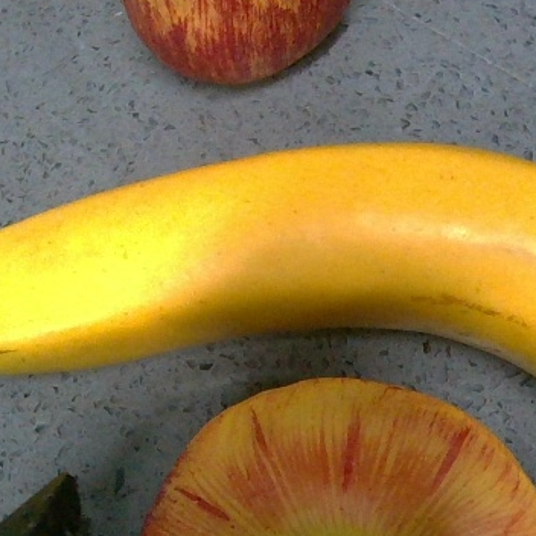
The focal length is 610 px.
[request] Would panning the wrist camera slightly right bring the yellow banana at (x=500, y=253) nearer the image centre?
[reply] yes
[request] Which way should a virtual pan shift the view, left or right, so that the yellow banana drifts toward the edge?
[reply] left
